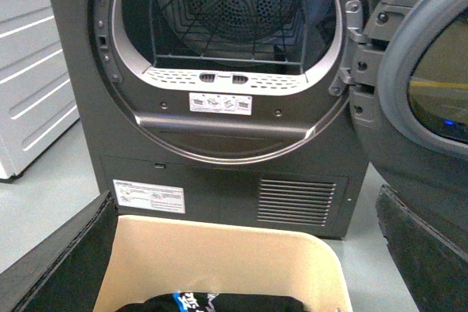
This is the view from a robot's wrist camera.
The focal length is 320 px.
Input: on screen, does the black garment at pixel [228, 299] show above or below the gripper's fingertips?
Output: Below
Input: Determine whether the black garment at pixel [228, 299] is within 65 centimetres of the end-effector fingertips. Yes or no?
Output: Yes
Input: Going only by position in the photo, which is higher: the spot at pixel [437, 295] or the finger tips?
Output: The finger tips
